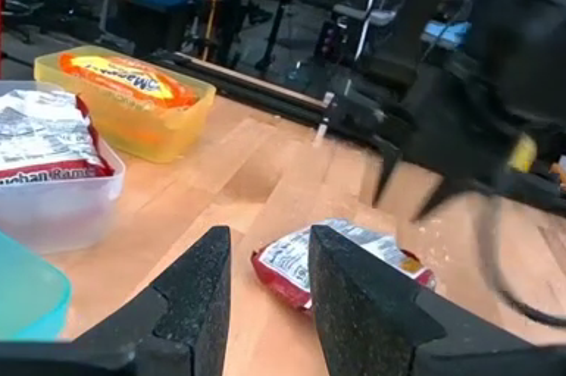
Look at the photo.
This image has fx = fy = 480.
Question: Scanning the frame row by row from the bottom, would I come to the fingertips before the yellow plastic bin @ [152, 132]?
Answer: yes

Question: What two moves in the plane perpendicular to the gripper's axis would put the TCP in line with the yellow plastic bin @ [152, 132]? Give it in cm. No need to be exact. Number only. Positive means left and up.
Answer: 9, -9

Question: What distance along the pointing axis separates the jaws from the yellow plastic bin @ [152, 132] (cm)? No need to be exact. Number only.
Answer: 38

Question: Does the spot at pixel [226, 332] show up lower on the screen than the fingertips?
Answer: yes

